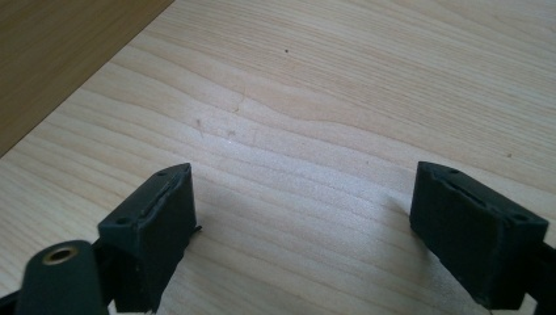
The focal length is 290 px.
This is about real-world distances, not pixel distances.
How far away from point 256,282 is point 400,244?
51 mm

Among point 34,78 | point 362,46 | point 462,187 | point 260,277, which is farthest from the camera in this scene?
point 362,46

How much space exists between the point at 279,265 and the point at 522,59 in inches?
6.16

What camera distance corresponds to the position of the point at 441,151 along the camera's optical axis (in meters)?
0.117

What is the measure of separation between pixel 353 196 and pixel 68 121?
0.410 feet

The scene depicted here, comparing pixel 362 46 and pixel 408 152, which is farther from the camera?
pixel 362 46

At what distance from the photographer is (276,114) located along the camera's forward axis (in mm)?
126

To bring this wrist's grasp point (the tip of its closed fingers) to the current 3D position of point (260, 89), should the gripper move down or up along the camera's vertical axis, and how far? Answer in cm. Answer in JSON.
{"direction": "up", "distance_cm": 3.8}

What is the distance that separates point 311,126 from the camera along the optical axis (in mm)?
123

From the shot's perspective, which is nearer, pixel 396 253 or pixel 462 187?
pixel 462 187

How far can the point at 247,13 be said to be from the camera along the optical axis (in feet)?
0.529

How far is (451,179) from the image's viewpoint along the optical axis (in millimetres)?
73

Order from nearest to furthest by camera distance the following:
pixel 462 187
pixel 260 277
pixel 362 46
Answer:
pixel 462 187 → pixel 260 277 → pixel 362 46

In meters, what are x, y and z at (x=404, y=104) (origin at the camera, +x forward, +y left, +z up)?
(0.129, -0.058, 0.024)

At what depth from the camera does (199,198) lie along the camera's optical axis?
10.7cm

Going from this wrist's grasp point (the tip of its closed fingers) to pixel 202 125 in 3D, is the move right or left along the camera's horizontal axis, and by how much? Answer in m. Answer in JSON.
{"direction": "left", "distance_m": 0.041}

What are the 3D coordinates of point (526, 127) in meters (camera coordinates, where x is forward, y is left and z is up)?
(0.122, -0.108, 0.013)

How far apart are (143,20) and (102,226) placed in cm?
13.4

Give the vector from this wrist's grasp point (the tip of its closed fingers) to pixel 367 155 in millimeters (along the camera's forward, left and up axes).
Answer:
(3, -28, 7)

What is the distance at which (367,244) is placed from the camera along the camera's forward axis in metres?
0.099

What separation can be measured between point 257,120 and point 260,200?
0.121ft

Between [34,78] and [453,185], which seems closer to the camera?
[453,185]

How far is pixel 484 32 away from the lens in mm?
153

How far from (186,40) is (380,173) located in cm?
11.8

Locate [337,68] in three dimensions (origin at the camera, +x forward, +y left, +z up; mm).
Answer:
(140, -29, 43)

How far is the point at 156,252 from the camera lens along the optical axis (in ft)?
0.211

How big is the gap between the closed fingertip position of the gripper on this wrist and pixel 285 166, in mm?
7
